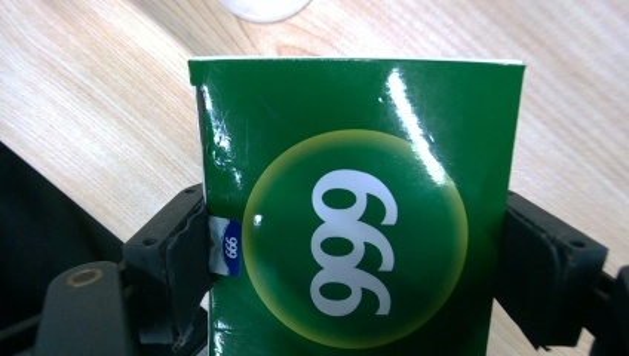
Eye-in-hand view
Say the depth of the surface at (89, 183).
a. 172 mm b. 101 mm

a

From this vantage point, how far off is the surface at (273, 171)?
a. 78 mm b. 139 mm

a

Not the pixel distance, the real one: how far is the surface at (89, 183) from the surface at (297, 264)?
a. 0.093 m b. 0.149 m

b

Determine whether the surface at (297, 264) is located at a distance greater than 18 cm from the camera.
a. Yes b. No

b

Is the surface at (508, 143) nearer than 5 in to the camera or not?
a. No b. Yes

b

